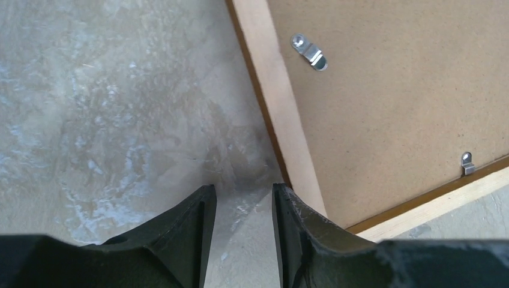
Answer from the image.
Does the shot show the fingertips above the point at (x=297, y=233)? Yes.
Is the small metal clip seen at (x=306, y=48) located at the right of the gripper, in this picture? yes
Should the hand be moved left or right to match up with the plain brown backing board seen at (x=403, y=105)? The plain brown backing board seen at (x=403, y=105)? right.
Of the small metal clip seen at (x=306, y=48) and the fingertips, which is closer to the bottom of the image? The fingertips are closer to the bottom edge than the small metal clip seen at (x=306, y=48).
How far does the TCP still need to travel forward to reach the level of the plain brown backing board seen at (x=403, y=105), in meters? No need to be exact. 0.04 m more.
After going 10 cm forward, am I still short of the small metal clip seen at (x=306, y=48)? no
